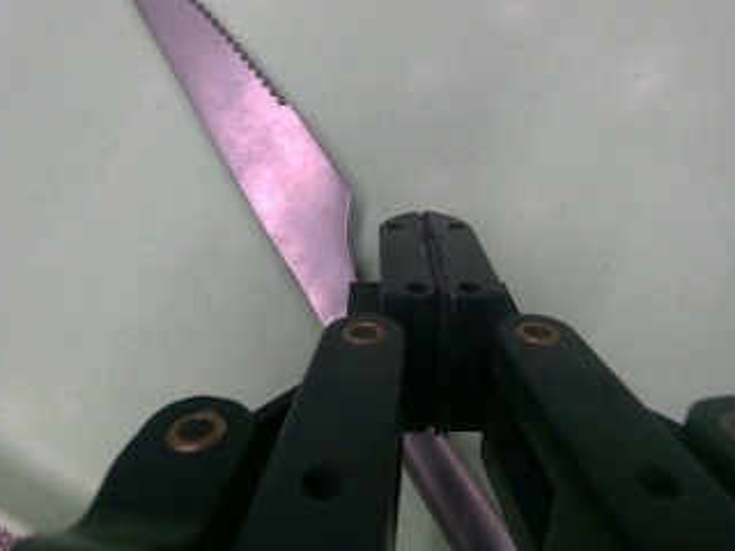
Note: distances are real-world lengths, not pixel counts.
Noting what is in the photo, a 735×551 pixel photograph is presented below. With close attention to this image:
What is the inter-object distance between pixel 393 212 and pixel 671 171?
59 millimetres

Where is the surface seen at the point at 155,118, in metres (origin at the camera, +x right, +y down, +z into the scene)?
(-0.053, -0.039, 0.125)

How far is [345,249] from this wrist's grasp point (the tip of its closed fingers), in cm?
2.4

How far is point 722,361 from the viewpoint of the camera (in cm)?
9.6

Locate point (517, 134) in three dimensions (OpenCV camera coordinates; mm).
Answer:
(33, -31, 109)

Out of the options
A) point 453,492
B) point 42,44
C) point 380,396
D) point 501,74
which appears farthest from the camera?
point 42,44

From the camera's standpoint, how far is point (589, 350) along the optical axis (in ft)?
0.23

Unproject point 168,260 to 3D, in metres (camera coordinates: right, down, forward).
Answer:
(-0.047, -0.004, 0.119)

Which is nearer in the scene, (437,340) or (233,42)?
(437,340)

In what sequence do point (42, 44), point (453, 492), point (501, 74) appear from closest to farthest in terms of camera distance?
point (453, 492), point (501, 74), point (42, 44)

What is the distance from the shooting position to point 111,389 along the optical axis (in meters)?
0.12

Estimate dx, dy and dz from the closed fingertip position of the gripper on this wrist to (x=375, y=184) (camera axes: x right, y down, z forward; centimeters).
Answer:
(-1.3, -2.7, 0.1)

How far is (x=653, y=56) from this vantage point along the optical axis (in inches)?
4.16

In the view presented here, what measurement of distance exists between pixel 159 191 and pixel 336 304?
0.06 m

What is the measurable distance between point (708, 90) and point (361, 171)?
76 mm

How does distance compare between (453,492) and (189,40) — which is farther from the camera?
(189,40)

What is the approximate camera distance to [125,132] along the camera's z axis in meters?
0.13

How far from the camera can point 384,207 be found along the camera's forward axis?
0.366 ft

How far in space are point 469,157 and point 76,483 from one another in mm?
117

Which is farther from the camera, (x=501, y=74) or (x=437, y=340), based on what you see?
(x=501, y=74)

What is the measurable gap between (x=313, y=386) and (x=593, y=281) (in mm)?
68

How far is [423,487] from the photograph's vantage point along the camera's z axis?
9.2 cm

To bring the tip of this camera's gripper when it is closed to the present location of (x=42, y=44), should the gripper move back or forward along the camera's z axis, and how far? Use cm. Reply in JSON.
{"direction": "forward", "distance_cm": 2.1}

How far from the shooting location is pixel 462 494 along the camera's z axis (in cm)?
9.0

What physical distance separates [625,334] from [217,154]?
0.10 m

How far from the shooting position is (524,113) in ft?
0.36

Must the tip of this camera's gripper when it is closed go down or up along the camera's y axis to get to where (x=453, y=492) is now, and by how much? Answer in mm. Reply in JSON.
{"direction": "down", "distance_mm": 33}
